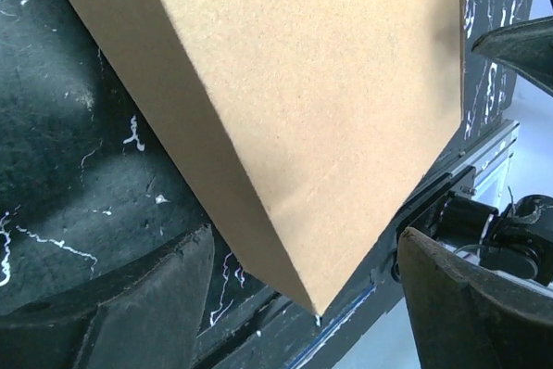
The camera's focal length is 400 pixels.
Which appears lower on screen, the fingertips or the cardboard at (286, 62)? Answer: the fingertips
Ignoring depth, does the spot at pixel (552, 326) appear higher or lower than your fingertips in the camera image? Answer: lower
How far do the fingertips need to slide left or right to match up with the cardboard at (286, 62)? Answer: left by 6 mm
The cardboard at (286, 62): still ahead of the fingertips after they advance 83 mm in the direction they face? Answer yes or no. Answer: no
